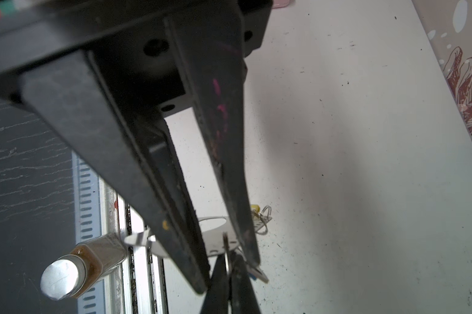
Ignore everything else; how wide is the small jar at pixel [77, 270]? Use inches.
1.9

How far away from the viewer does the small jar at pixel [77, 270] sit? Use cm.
23.7

